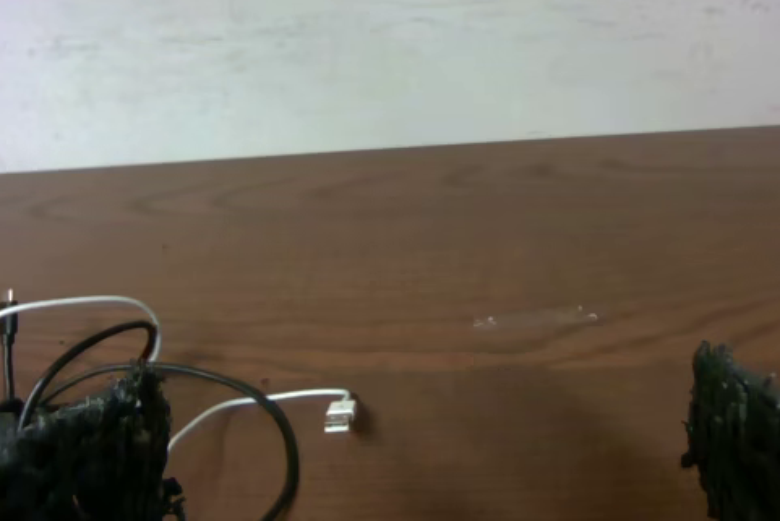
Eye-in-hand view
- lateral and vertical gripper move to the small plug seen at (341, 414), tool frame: Left by 44 mm / down by 152 mm
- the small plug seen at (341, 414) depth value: 301 mm
